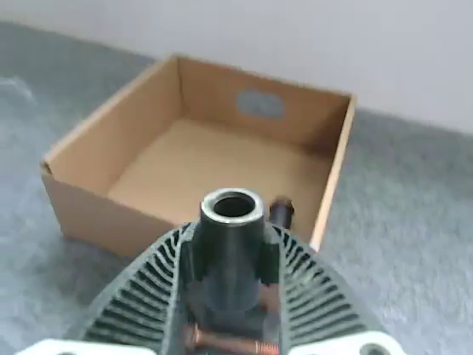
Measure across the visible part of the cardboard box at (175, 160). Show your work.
Physical span ≈ 18.7 cm
Edge pixels: (67, 135), (331, 198)
Apparent span = √((331 − 67)² + (198 − 135)²) = 271 px
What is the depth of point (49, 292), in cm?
26.4
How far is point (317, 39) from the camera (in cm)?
43.2
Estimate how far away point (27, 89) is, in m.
0.44
